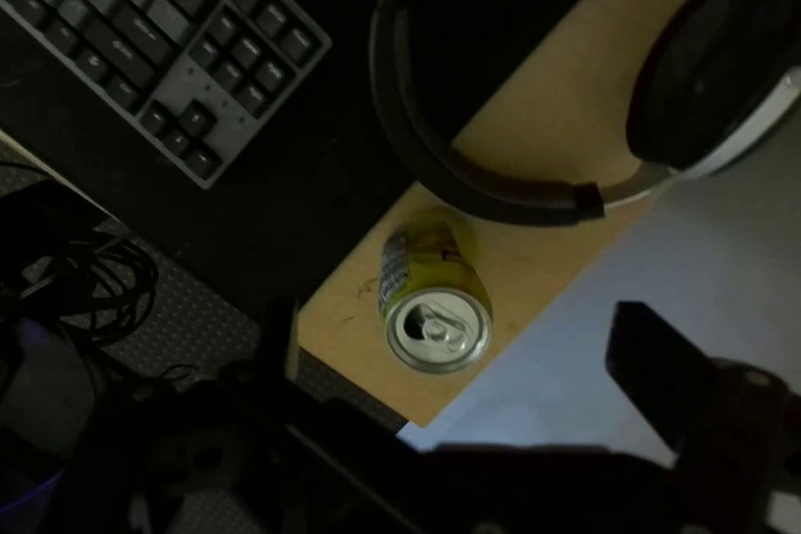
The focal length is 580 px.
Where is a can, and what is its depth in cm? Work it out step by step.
Position in the image: (440, 283)
Edge pixels: (378, 309), (480, 279)
Span in the image = sqrt((480 - 378)^2 + (309 - 279)^2) = 106 px
True span ≈ 5.5 cm
Depth = focal length * true span / span in the image = 580 * 5.5 / 106 = 30.1 cm
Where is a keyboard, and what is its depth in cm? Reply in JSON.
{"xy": [177, 63], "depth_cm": 35.8}
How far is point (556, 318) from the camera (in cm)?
106.8
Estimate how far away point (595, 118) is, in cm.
36.8
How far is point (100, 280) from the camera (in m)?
0.667
